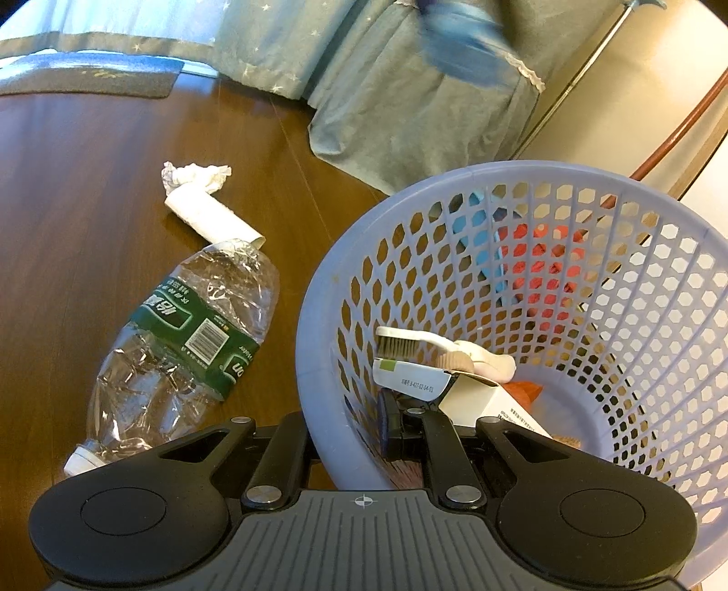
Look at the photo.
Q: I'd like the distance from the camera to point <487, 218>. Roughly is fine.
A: 207 millimetres.
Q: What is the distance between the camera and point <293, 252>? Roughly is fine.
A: 373 millimetres.
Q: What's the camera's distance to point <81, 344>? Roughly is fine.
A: 184 millimetres.
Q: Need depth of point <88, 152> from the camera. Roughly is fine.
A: 300 millimetres.
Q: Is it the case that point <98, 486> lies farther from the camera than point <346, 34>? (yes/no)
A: No.
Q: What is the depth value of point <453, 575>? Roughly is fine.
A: 38 millimetres.
